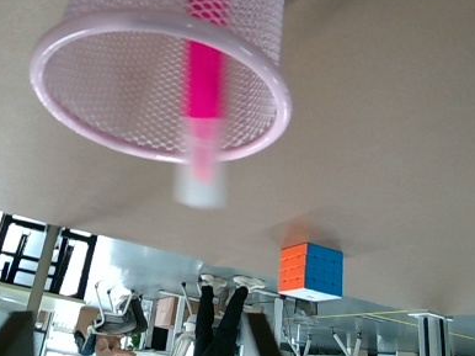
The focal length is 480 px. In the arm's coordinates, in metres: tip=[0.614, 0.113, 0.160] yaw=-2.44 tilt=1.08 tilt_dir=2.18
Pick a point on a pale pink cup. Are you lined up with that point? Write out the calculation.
Pale pink cup: pixel (131, 48)
Going straight down, the gripper lands at: (173, 133)
Gap right in the picture: about -0.024 m
Gap up in the picture: about 0.006 m
Picture right, in the arm's axes = (cos(yaw), sin(yaw)) = (cos(-2.44), sin(-2.44)) = (-0.764, -0.645)
Picture up, in the arm's axes = (-sin(yaw), cos(yaw)) = (0.645, -0.764)
Move = gap right * picture right + gap up * picture up = -0.024 * (-0.764, -0.645) + 0.006 * (0.645, -0.764) = (0.022, 0.011) m
Goal = tip + move = (0.614, 0.113) + (0.022, 0.011) = (0.636, 0.124) m
Distance to move = sqrt(0.022^2 + 0.011^2) = 0.025 m
Lined up (within 0.02 m)? 0.025 >= 0.02, so no
